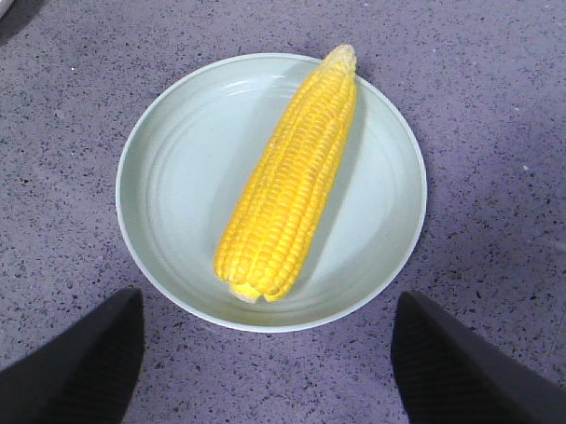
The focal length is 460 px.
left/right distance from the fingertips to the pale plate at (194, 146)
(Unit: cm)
left: 5.2 centimetres
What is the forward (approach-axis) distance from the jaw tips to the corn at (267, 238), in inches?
5.1 inches
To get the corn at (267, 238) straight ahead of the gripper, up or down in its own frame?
down
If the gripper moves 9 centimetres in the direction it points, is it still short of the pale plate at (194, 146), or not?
yes
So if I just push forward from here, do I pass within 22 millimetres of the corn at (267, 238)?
no
